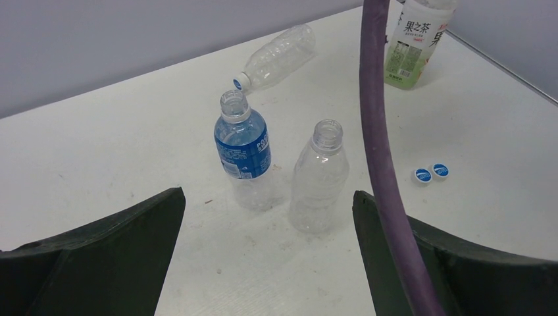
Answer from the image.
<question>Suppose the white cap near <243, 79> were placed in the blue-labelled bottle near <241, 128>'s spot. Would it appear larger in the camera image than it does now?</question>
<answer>yes</answer>
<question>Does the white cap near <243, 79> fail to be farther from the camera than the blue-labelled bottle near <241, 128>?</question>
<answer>no</answer>
